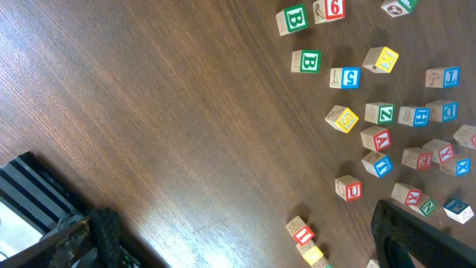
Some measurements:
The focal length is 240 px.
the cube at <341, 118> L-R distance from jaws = 15.8 cm right
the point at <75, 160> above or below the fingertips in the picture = above
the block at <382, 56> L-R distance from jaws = 21.6 cm right
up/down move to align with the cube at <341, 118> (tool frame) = 6.9 cm down
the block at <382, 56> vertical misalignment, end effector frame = 1.9 cm up
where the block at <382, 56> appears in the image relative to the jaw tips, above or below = above
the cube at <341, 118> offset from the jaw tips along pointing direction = 27.4 cm
